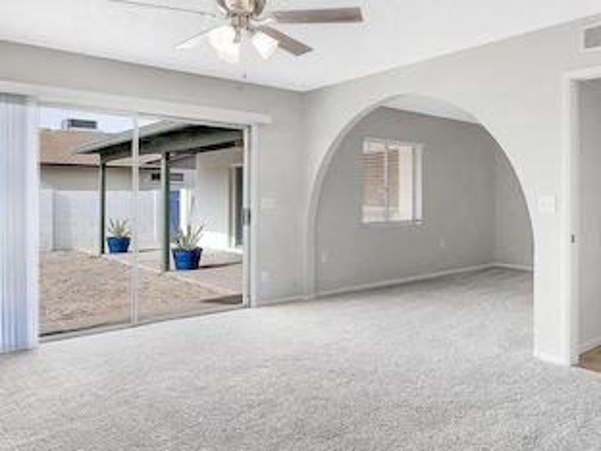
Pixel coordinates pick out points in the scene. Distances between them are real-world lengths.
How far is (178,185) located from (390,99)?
17.6 feet

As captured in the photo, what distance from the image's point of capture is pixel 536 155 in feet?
12.0

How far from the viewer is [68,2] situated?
3415 mm

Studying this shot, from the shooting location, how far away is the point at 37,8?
3545 mm

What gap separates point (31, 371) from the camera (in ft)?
12.9

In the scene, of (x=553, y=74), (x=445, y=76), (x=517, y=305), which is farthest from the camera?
(x=517, y=305)

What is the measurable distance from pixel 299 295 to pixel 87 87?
10.4 feet

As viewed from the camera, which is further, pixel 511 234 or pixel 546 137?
pixel 511 234

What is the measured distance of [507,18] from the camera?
11.1 ft

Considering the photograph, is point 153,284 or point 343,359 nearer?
point 343,359

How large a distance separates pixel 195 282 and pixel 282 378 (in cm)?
424

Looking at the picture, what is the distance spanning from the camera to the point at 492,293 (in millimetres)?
6066

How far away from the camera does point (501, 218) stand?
8280mm

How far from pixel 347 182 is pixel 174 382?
3824 mm

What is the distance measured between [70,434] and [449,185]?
632cm

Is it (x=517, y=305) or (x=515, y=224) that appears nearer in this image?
(x=517, y=305)

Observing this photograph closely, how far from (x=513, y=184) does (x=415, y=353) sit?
17.2ft

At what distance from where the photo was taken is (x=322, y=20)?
267 cm

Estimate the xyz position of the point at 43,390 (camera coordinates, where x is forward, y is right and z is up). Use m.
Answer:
(3.53, -1.62, -1.04)

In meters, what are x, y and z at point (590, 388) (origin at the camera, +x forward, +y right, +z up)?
(3.14, 1.89, -1.05)

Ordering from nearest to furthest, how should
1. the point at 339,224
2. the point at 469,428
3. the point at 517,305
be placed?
the point at 469,428 → the point at 517,305 → the point at 339,224

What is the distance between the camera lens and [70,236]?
30.1ft

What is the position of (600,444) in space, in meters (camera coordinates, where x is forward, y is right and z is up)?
(2.45, 1.51, -1.09)
